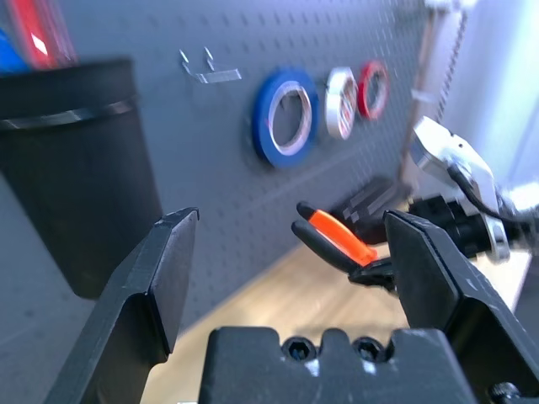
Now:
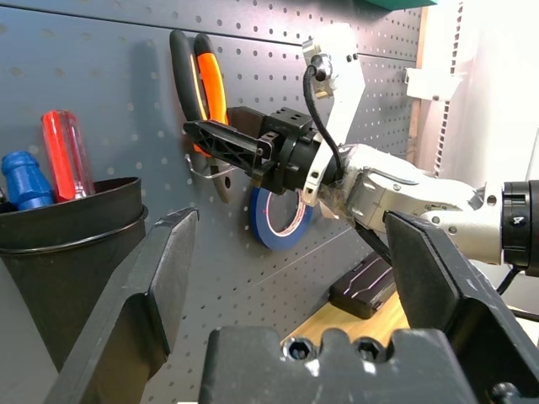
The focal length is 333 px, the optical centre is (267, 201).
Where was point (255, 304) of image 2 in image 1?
[257, 223]
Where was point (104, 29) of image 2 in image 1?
out of view
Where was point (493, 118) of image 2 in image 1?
[516, 35]
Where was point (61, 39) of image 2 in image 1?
out of view
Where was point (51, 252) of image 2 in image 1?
[33, 130]
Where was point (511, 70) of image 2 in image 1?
out of view
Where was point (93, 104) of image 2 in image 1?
out of view
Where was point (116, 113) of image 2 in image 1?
out of view
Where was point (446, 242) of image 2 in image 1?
on the gripper
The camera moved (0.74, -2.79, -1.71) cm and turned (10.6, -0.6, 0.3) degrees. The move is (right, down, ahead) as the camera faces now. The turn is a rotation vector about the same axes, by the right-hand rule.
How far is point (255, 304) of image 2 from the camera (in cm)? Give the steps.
Same point in image 1: (257, 223)
Lens distortion: small
With the camera's turn undone = (257, 223) rotated by (-10.6, 0.6, -0.3) degrees = (261, 286)
Parallax in y = 286 − 304 = -18 px
Pixels from centre = 286 − 201 = 85 px
Depth = (focal length × move down − pixels from centre × move ahead) ÷ parallax = (333 × (-2.79) − 85 × (-1.71)) ÷ (-18) = (-929.07 − (-145.35)) ÷ (-18) = -783.72 ÷ (-18) = 43.5 cm
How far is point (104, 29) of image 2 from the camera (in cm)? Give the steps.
Same point in image 1: out of view, so can't triangulate
Depth by eye ≈ 24.5 cm
